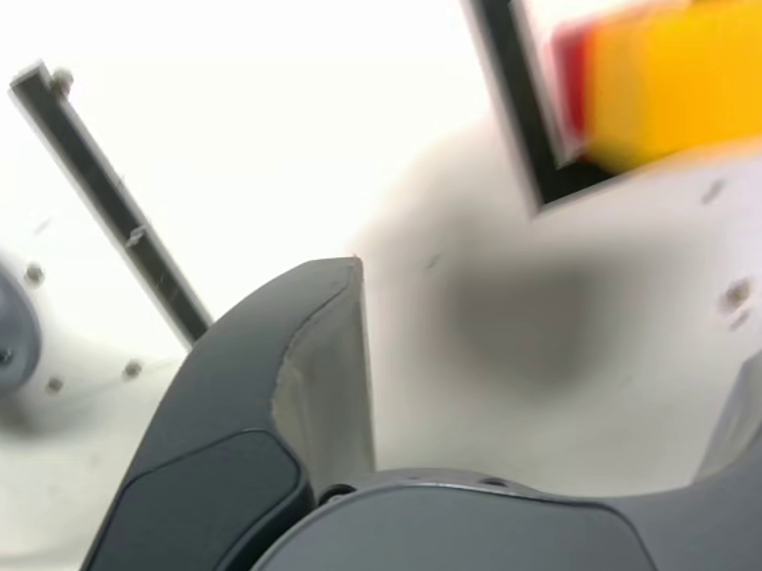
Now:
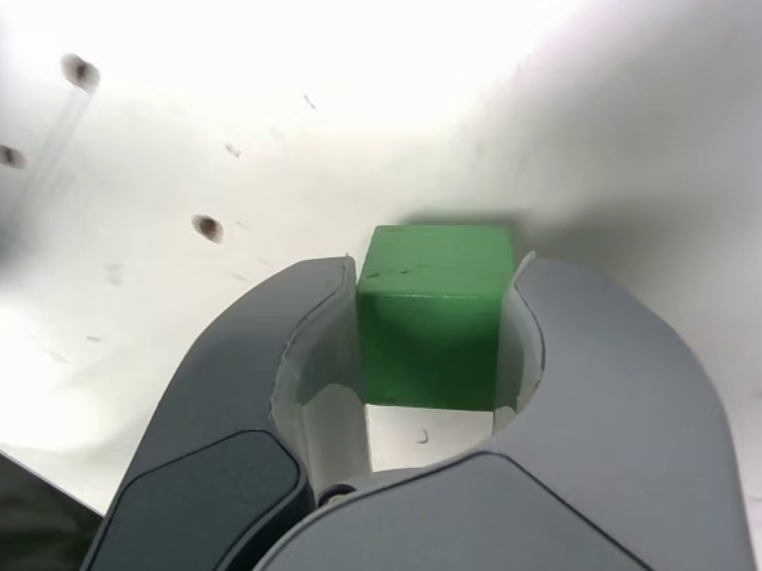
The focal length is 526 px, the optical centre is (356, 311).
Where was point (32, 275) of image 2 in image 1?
[28, 444]
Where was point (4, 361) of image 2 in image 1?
out of view
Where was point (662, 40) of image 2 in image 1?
[436, 468]
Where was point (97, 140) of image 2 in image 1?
[124, 401]
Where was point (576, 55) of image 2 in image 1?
[399, 460]
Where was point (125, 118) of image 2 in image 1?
[149, 399]
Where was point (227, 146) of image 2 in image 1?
hidden
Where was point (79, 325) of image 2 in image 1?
[47, 479]
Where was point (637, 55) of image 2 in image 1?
[425, 469]
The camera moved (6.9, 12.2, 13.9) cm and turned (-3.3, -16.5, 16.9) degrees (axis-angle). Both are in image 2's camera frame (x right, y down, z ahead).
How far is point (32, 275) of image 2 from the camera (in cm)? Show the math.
Match in image 1: (28, 444)
Lens distortion: small
With the camera's turn undone = (28, 444) rotated by (3.3, 16.5, -16.9) degrees = (252, 457)
Disparity in x = 252 − 32 = 220 px
Pixels from centre = 252 − 356 = -104 px
Depth = (focal length × move right − pixels from centre × move ahead) / disparity = (526 × 6.9 − (-104) × 13.9) / 220 = (3629.4 − (-1445.6)) / 220 = 5075 / 220 = 23.1 cm
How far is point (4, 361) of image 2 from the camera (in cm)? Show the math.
Match in image 1: out of view, so can't triangulate
Estimated depth ≈ 26.8 cm
